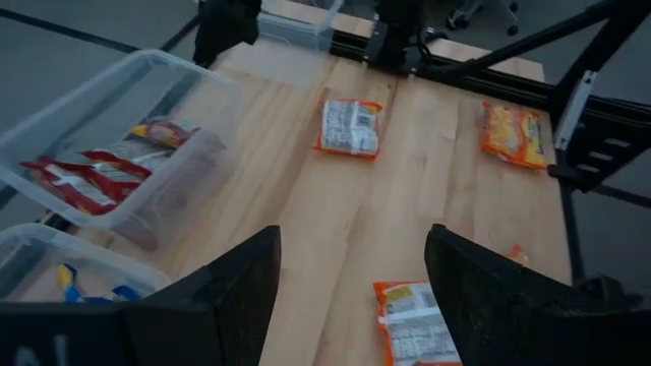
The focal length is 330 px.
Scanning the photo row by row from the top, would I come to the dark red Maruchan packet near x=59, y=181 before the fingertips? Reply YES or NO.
YES.
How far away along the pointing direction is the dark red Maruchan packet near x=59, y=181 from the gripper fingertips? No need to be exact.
Roughly 9 in.
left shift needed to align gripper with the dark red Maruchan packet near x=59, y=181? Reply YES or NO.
YES.
